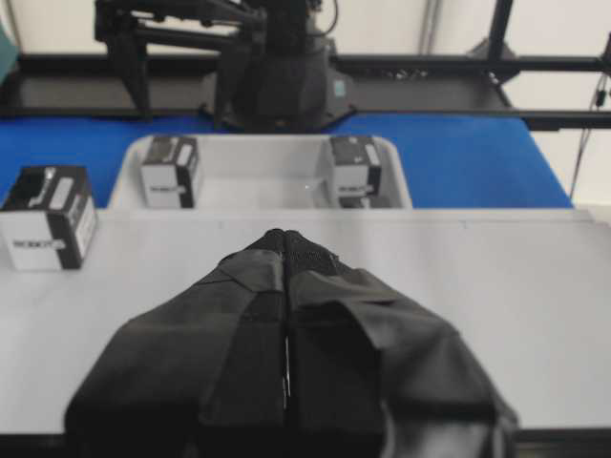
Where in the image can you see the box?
(48, 217)

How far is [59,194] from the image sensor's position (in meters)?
0.417

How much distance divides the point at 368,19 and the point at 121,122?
37.84 inches

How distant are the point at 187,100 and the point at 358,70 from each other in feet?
0.855

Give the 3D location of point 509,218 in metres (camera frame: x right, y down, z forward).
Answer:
(0.178, -0.006, 0.503)

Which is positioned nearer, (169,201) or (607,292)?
(607,292)

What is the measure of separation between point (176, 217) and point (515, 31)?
1336 mm

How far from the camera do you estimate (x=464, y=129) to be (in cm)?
75.7

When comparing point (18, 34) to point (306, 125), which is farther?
point (18, 34)

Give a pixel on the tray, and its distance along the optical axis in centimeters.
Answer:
(259,163), 66.4 centimeters

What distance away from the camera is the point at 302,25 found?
2.276ft

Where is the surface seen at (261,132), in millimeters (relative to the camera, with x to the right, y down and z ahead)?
(-40, -110, 716)

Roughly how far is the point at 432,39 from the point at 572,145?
59.0cm

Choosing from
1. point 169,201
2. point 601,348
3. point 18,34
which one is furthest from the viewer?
point 18,34

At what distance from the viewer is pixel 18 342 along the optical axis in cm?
38.8

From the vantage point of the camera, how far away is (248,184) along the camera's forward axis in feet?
2.150

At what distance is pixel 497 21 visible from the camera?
870 millimetres

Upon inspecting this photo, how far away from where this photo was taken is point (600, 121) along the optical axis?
79.6 cm

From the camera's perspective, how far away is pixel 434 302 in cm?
42.8
